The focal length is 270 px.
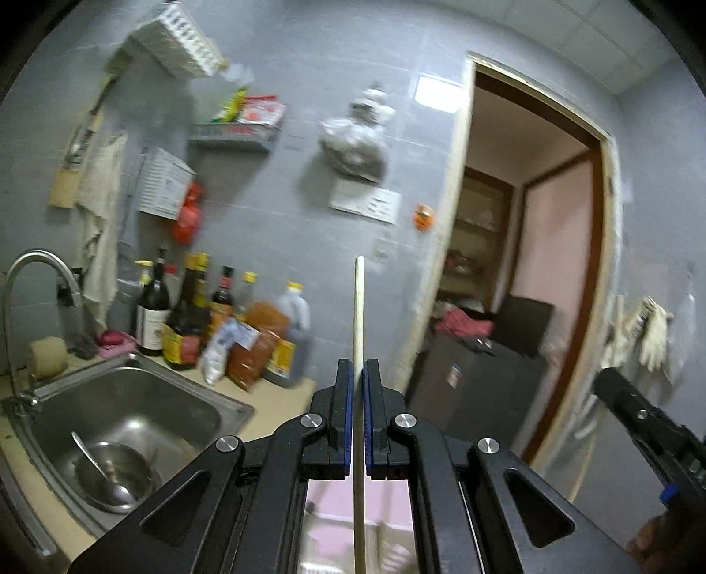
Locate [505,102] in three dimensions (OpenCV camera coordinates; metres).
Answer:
(0.954, -1.237, 1.176)

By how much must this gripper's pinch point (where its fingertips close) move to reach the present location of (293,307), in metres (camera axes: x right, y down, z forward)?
(-0.145, -0.013, 0.507)

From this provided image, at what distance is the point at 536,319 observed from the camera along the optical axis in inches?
46.43

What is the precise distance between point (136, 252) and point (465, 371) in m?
1.281

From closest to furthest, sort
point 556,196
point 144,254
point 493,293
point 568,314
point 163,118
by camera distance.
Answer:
point 163,118
point 144,254
point 568,314
point 556,196
point 493,293

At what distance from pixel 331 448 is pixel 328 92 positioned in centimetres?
89.5

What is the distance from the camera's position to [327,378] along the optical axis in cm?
72.5

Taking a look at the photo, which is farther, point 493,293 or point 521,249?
point 493,293

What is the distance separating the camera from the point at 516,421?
111.0 cm

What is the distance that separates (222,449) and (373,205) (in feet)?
2.237

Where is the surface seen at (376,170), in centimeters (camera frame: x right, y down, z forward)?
(5.5, -32.3, 63.1)

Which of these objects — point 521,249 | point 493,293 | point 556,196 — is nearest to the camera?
point 556,196

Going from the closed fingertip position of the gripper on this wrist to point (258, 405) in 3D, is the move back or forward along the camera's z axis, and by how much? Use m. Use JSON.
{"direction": "forward", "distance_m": 0.382}

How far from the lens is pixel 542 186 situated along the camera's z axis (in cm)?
143.9

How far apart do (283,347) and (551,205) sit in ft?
5.699

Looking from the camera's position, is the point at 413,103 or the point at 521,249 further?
the point at 521,249

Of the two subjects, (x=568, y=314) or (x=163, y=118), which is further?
(x=568, y=314)

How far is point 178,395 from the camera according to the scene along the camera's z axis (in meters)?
0.460

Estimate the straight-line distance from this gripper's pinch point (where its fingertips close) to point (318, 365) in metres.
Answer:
0.619

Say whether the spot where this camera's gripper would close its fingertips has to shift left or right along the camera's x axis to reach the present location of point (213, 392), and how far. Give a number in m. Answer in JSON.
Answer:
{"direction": "left", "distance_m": 0.298}

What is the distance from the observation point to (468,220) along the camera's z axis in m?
1.915

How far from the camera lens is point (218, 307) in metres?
0.648

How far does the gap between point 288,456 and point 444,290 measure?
2031 millimetres

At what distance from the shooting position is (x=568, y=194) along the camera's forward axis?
44.68 inches

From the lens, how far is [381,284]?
700mm

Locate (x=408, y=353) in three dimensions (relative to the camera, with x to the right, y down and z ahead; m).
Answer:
(0.147, 0.150, 0.721)

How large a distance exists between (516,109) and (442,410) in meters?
1.859
